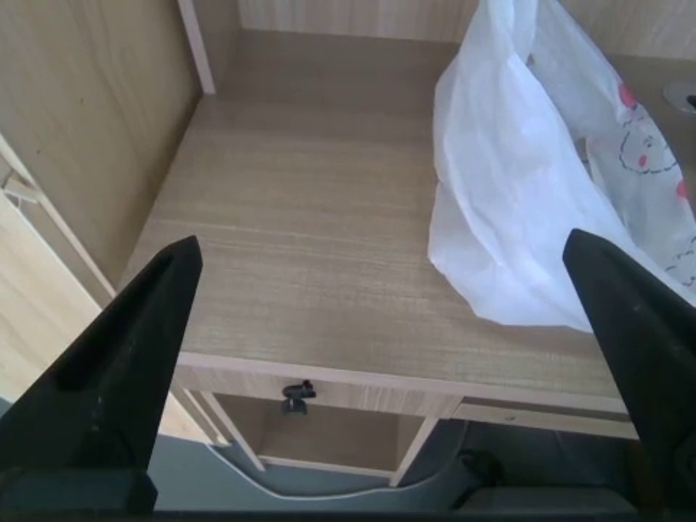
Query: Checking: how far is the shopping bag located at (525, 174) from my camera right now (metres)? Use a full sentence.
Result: In camera coordinates, the shopping bag located at (525, 174) has a depth of 0.357 m.
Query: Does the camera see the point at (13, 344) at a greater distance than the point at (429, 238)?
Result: yes
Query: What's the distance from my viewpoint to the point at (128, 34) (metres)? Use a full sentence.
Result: In this image, the depth of the point at (128, 34) is roughly 0.420 m.
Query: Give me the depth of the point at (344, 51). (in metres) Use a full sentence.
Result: Seen from the camera, the point at (344, 51) lies at a depth of 0.609 m.
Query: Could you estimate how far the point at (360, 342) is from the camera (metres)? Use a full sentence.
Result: The z-distance from the camera to the point at (360, 342) is 0.382 m.
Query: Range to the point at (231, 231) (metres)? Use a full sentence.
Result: The distance from the camera to the point at (231, 231) is 0.440 m.
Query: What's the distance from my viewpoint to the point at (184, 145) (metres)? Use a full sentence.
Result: Relative to the camera, the point at (184, 145) sits at a depth of 0.502 m.
